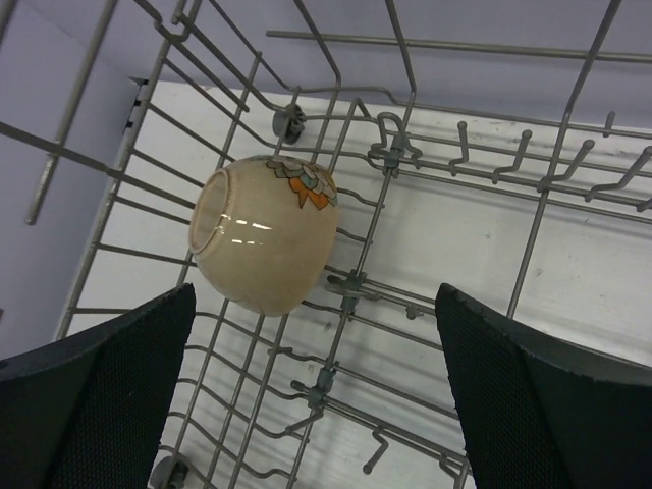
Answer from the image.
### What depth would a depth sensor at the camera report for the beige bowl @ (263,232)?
9.0 inches

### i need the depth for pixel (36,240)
17.6 inches

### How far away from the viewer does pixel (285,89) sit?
15.3 inches

